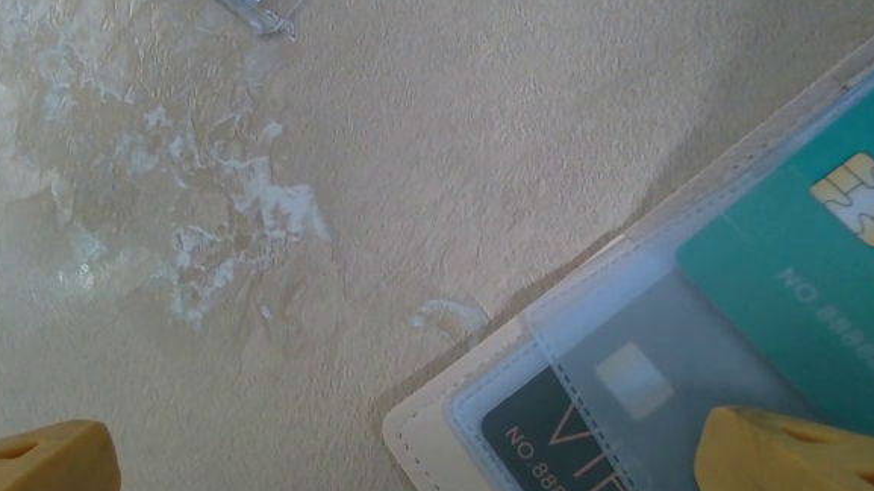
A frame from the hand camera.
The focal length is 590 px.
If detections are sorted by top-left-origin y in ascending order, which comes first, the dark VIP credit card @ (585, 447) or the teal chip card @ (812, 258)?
the teal chip card

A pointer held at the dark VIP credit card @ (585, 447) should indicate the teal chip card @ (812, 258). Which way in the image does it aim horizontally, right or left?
right

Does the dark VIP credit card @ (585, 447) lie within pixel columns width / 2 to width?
yes

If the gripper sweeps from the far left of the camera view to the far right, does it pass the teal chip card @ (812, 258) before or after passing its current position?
after

